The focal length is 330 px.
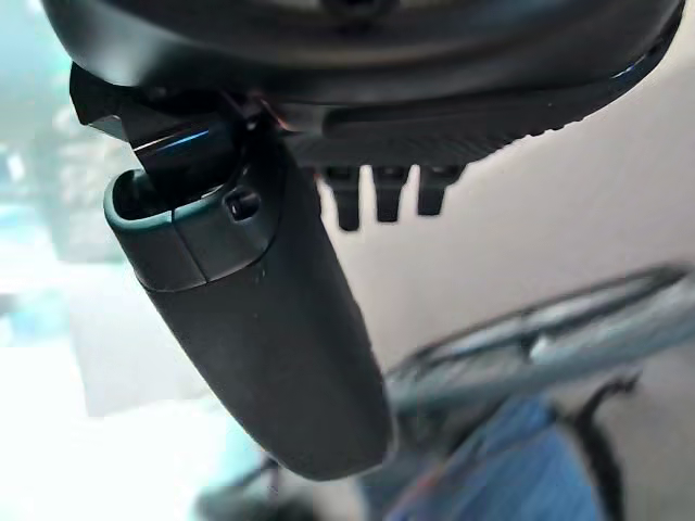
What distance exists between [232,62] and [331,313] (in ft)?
0.158

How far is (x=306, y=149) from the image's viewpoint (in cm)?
8.2

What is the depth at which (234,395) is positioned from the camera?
0.069m

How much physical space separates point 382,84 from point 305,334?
0.048 metres

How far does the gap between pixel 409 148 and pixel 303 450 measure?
0.078 meters

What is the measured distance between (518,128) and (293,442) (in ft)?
0.276

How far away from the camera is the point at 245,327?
0.063 meters

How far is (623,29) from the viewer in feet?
0.151

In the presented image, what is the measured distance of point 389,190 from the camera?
169mm

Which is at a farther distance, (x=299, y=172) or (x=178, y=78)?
(x=299, y=172)

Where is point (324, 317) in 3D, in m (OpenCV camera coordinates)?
(-0.005, 0.010, 0.070)

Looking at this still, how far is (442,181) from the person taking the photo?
0.507 feet

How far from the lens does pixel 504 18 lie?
4.2 cm

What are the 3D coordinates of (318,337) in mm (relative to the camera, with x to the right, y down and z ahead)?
(-6, 14, 69)

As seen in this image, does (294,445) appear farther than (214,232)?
Yes

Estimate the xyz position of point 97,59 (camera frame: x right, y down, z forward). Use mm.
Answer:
(-34, -29, 45)

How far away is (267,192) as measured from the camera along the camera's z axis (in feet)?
0.199

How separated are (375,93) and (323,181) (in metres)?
0.112

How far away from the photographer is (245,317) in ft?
0.204

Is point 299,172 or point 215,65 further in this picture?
point 299,172

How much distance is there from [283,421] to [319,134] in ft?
0.210
